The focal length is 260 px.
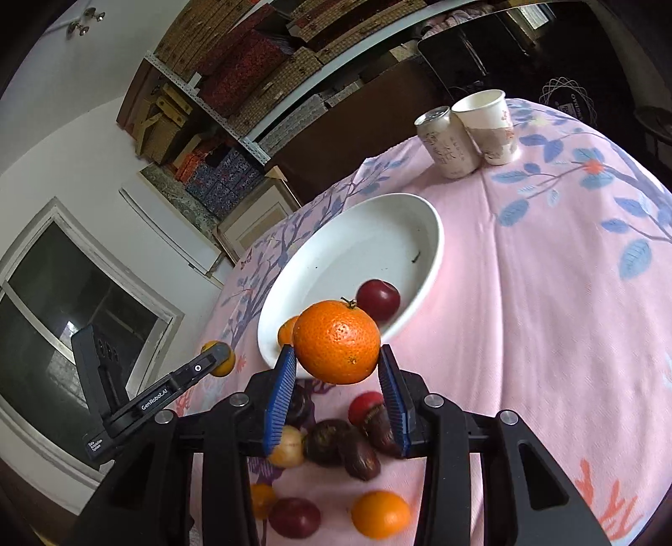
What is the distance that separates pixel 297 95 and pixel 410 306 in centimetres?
113.6

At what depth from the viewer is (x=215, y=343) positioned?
8.71 inches

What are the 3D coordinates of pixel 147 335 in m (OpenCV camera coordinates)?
(-1.219, 0.314, 1.306)

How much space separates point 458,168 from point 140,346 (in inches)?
73.06

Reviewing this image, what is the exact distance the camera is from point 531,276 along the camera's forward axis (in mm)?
157

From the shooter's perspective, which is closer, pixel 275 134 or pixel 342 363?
pixel 342 363

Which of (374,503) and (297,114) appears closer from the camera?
(374,503)

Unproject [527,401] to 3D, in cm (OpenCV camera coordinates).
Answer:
(11.5, 7.0, 11.4)

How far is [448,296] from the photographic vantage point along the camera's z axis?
0.686ft

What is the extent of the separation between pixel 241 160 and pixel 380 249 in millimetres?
1291

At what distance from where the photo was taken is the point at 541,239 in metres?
0.164

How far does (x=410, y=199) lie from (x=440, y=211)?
40 mm

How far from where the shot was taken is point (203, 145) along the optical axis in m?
1.333

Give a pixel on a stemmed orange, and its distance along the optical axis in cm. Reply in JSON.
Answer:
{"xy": [336, 342], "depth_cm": 11.0}

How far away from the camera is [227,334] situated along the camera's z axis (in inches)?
19.18

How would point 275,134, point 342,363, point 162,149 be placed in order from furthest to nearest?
point 162,149, point 275,134, point 342,363

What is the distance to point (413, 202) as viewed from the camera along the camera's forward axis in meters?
0.280

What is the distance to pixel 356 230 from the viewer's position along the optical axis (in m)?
0.364
